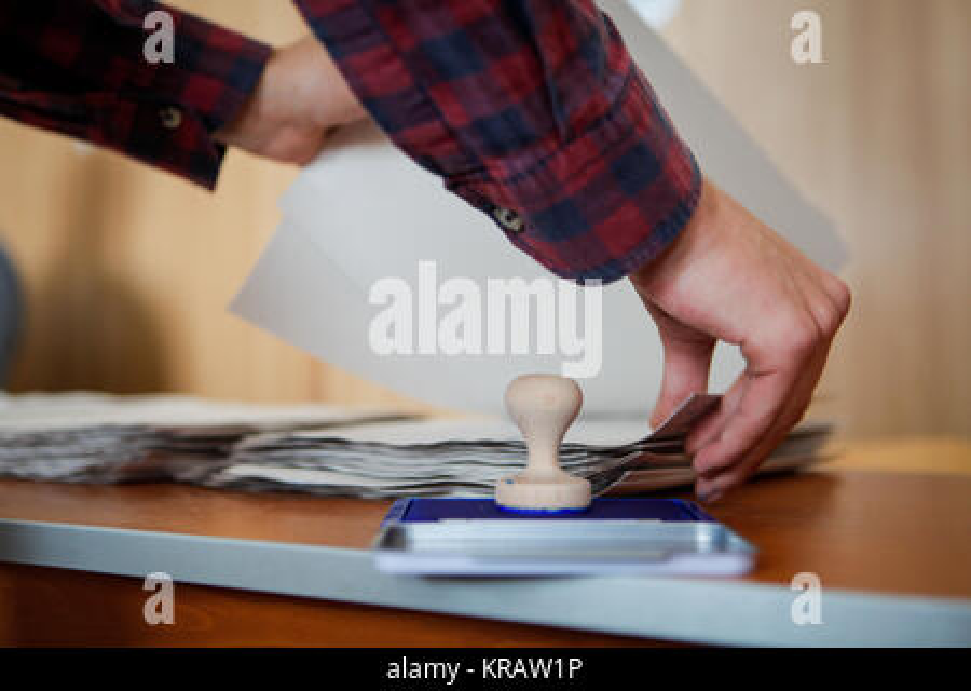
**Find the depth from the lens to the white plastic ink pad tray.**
Its depth is about 431mm.

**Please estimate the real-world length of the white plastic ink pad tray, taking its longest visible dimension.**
118mm or so.

